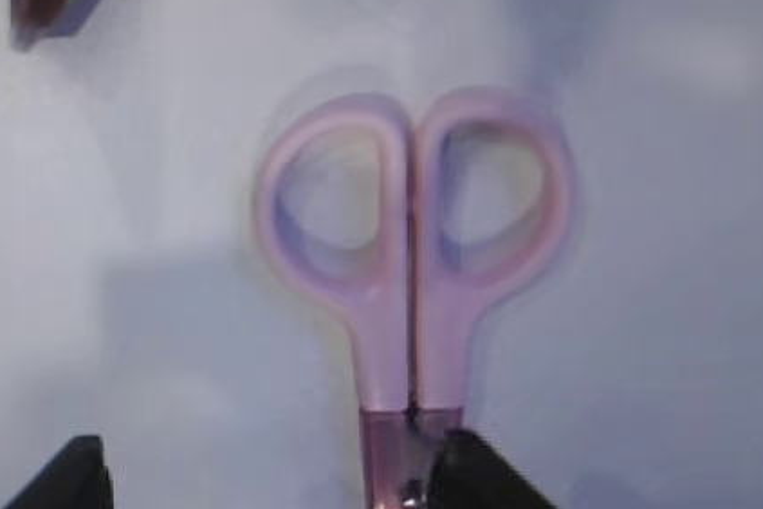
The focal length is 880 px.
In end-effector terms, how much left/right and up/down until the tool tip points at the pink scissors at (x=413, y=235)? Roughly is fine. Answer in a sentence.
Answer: Before approaching the pink scissors at (x=413, y=235), the arm must first move 3 centimeters to the right and 2 centimeters up.
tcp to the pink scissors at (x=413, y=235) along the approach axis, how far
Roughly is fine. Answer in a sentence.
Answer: The gripper's remaining advance to be level with the pink scissors at (x=413, y=235) is 4 centimeters.
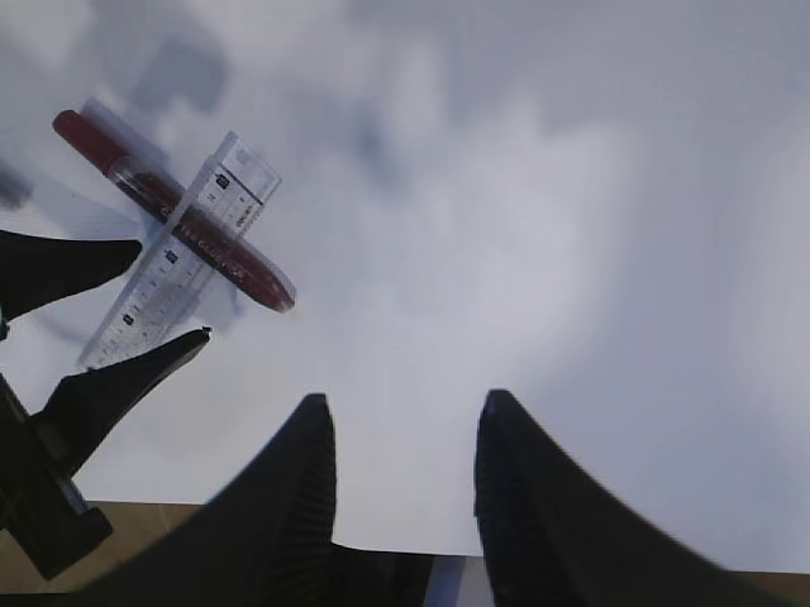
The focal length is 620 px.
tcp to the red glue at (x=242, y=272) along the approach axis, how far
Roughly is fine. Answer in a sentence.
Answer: The gripper's remaining advance to be level with the red glue at (x=242, y=272) is 15 centimeters.
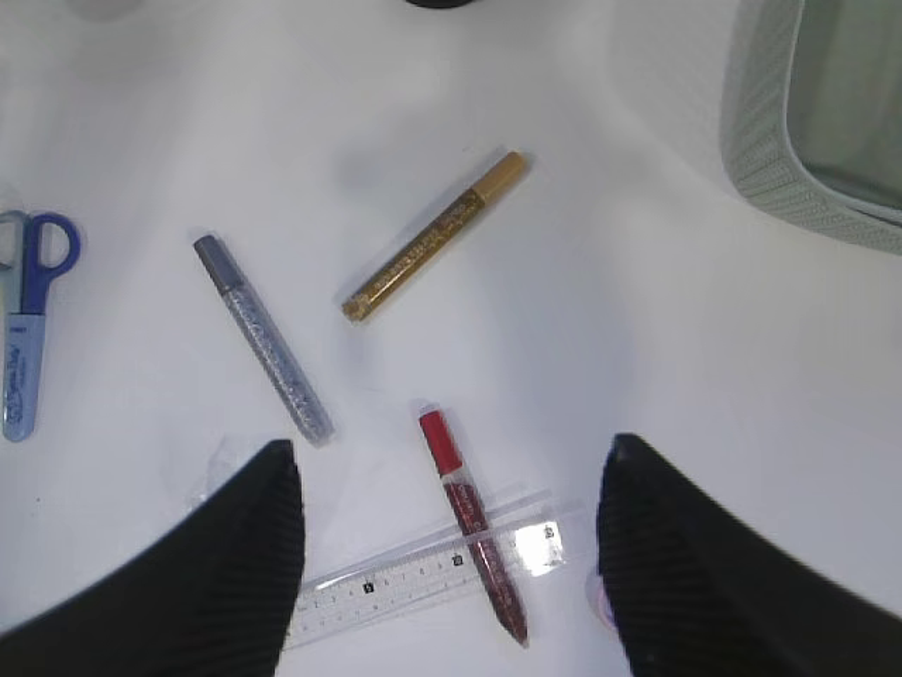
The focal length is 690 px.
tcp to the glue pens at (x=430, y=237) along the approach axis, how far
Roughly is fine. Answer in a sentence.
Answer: The gripper's remaining advance to be level with the glue pens at (x=430, y=237) is 26 centimeters.
